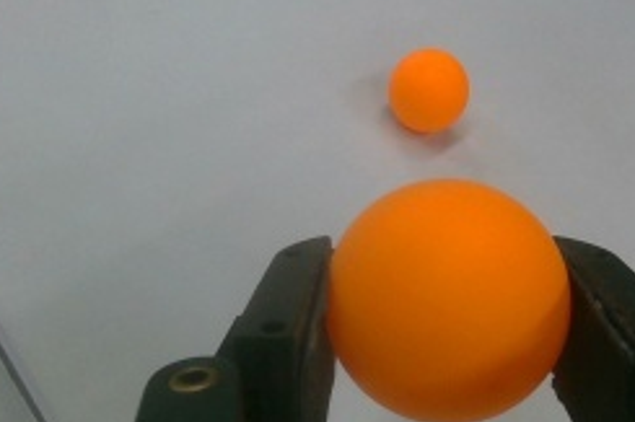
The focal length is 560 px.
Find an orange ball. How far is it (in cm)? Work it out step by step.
Location: (428, 86)
Edge pixels: (428, 50), (428, 133)
Apparent size = 133 − 50 = 83 px
Actual size ≈ 3.8 cm
Distance from the camera = focal length × actual size ÷ apparent size = 560 × 3.8 ÷ 83 = 25.6 cm
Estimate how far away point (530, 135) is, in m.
0.314
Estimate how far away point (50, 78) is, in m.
0.245
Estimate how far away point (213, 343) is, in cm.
20.3
